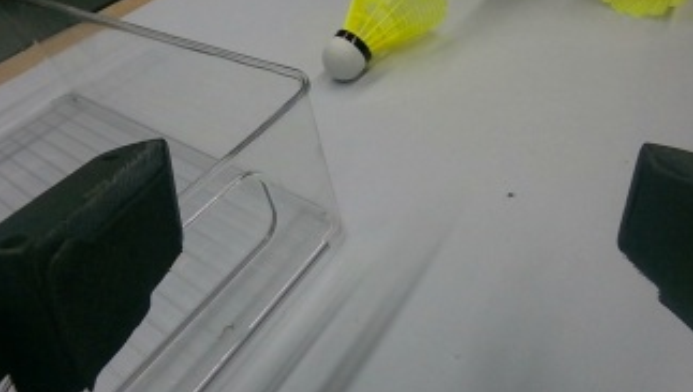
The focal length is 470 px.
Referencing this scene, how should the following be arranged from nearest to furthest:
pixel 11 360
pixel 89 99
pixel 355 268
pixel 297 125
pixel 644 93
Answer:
pixel 11 360, pixel 297 125, pixel 355 268, pixel 644 93, pixel 89 99

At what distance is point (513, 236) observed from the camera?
0.19 meters

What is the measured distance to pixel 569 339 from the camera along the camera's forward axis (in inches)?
6.07

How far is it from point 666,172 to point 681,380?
104mm

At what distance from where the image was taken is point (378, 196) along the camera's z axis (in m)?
0.22

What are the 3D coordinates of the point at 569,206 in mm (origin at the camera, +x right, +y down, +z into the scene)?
(94, 4, 192)

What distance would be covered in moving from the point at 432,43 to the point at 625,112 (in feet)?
0.43

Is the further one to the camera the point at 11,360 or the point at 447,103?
the point at 447,103

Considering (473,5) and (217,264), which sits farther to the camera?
(473,5)

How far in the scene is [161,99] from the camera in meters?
0.24

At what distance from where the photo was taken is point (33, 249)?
57 mm

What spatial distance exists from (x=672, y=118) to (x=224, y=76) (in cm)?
21.1

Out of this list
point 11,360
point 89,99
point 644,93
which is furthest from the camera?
point 89,99

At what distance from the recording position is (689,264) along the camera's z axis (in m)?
0.07

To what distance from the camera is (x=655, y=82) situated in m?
0.24

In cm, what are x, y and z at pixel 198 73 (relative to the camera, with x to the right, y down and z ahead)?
(-6.3, -5.2, 19.9)

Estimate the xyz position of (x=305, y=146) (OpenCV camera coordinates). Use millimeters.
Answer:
(-14, -17, 163)

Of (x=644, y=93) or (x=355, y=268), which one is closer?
(x=355, y=268)

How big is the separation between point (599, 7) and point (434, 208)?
21.5cm

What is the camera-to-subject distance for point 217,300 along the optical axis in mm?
190

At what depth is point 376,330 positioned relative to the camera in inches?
6.66

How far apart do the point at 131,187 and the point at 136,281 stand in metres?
0.01

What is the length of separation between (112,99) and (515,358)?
26.6 centimetres
